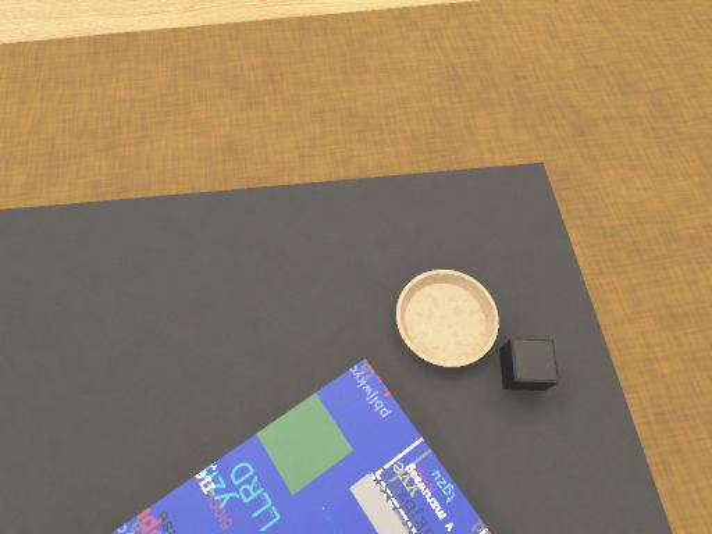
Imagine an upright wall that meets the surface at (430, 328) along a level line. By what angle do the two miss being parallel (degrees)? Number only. 90
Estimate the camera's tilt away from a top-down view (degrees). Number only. 25
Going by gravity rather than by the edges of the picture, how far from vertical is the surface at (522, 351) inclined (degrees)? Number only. 89
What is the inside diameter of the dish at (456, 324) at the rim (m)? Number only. 0.06
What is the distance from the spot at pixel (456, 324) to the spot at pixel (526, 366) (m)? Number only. 0.05
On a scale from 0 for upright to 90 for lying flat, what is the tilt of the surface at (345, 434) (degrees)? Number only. 90
